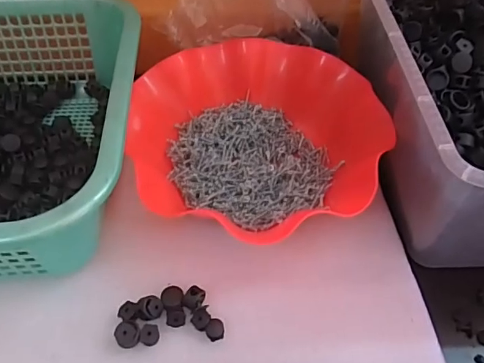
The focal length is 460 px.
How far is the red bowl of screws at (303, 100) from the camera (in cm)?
40.1
